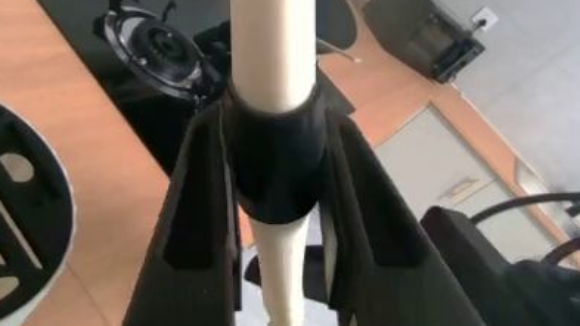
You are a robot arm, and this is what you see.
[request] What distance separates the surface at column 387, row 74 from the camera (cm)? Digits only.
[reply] 146.9
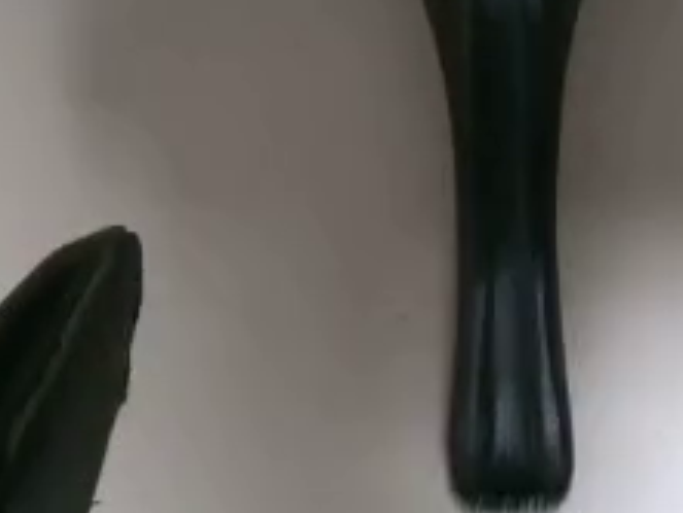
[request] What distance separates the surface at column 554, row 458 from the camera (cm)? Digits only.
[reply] 18.6
